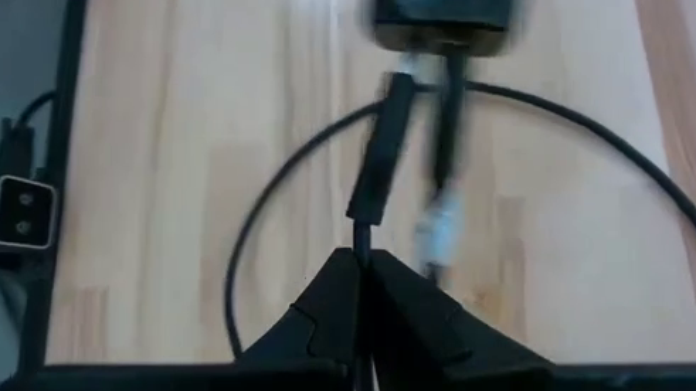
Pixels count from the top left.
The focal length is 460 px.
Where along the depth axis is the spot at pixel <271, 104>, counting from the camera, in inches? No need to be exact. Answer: 12 inches
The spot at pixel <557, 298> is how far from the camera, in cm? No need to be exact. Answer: 26 centimetres
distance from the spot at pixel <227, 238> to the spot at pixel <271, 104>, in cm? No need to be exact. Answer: 9 centimetres
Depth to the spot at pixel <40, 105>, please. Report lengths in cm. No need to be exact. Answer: 33 centimetres
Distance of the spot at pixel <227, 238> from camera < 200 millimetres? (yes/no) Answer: no
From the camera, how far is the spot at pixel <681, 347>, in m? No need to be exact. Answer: 0.24 metres
